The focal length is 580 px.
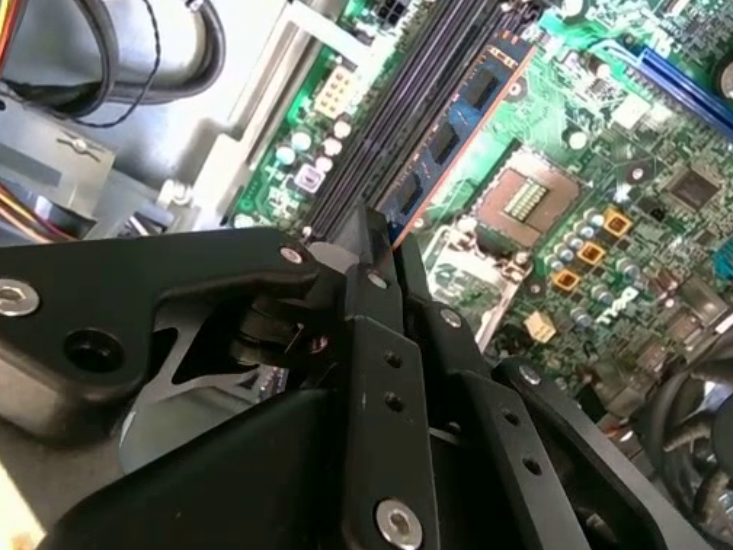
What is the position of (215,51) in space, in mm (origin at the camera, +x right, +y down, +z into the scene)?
(-65, -97, 245)

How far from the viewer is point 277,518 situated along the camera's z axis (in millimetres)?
65

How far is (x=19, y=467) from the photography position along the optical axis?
61mm

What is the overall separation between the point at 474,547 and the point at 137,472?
42mm

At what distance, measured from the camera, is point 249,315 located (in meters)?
0.11

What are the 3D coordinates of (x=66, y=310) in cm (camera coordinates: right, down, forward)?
(-3.7, 0.4, 7.0)

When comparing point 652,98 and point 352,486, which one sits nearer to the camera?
point 352,486

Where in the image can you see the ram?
[463, 128]

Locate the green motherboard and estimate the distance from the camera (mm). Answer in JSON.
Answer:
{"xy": [576, 147], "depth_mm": 261}

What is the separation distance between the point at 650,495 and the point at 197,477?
0.07 metres

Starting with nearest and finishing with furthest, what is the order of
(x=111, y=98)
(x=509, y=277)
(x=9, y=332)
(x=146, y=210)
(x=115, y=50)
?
(x=9, y=332) < (x=115, y=50) < (x=111, y=98) < (x=146, y=210) < (x=509, y=277)

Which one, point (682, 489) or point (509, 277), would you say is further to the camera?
point (509, 277)

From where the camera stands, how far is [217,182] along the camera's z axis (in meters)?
0.27

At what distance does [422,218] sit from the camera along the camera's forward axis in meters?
0.28

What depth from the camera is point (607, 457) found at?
0.334ft

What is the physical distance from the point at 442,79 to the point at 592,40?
0.215 feet

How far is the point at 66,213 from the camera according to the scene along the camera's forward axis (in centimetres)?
26.9

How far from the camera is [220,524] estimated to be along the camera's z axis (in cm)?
6.1

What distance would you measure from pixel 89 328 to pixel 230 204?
219 millimetres
